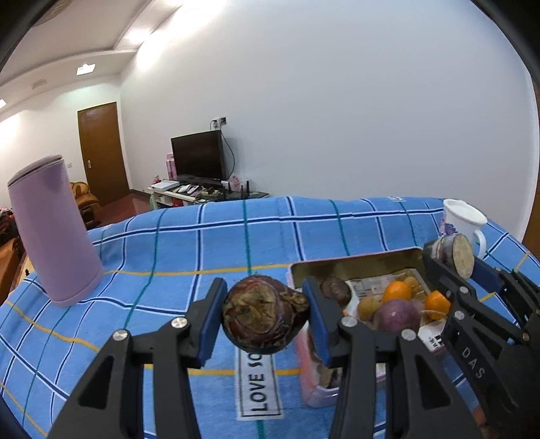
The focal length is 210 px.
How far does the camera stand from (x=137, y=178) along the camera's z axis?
3245mm

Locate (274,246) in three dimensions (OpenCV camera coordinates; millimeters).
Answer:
(16, 24, 318)

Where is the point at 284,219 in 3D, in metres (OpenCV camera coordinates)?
(0.033, -0.020, 0.337)

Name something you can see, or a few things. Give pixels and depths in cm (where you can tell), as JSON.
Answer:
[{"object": "dark wrinkled passion fruit", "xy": [265, 314], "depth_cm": 9.1}, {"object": "tall lilac canister", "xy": [54, 230]}, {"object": "pink tin box", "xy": [354, 267], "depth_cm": 24.4}, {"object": "purple round fruit", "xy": [398, 316], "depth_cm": 14.3}]

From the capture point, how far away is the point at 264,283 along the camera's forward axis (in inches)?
4.08

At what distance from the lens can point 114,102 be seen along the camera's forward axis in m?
2.717

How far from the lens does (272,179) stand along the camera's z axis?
1.576 m

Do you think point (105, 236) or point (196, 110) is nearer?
point (105, 236)

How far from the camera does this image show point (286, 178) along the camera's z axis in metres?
1.502

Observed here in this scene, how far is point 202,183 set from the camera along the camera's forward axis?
184.4 centimetres

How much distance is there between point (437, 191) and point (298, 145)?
97.2cm

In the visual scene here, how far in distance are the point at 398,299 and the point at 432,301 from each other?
0.069 meters

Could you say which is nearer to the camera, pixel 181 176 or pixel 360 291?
pixel 360 291

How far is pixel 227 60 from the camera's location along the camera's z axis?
1310 millimetres

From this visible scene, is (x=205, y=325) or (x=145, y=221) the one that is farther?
(x=145, y=221)

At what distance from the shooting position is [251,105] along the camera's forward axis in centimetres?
139.8

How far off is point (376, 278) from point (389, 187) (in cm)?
107.2

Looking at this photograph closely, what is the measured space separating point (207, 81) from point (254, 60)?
57.4cm
